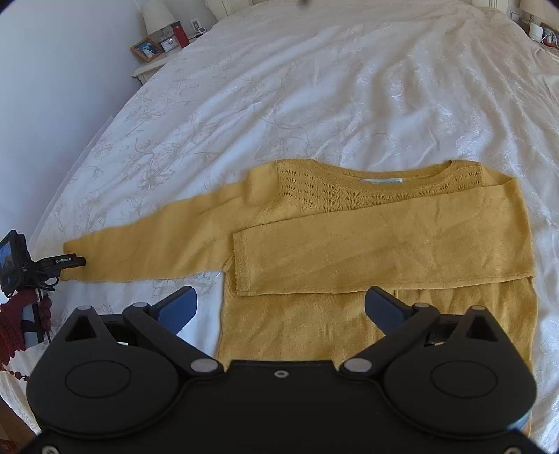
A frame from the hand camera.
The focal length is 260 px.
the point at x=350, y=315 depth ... 266 mm
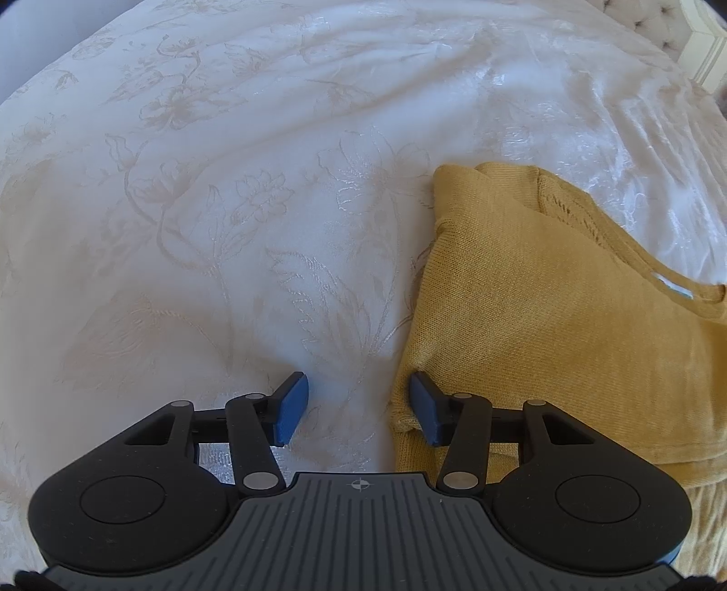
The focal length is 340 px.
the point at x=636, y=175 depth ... 229 mm
